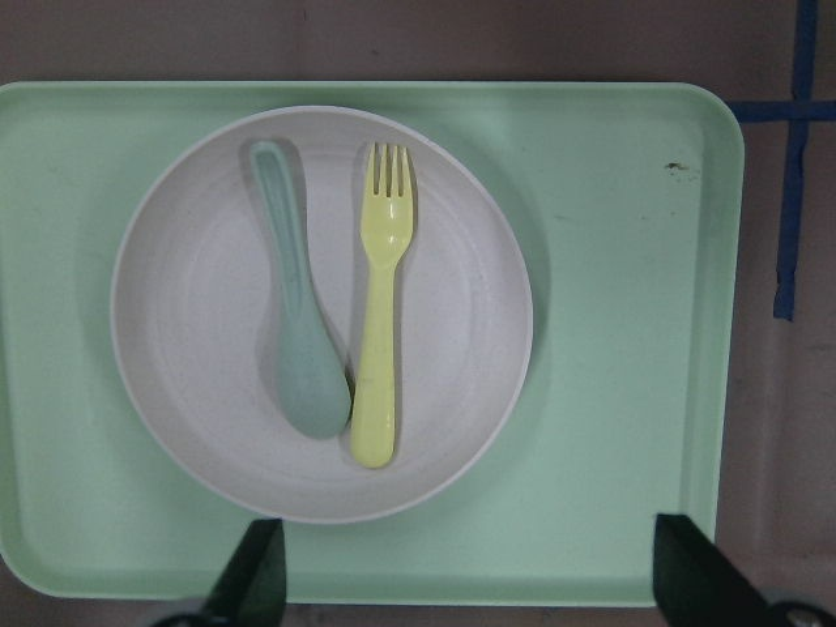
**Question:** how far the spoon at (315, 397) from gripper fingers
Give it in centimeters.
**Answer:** Approximately 15.9 centimeters.

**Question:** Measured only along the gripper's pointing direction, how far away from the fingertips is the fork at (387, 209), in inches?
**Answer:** That'd be 5.4 inches.

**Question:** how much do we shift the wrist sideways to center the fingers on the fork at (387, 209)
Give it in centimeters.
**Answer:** 2.9 centimeters left, roughly.

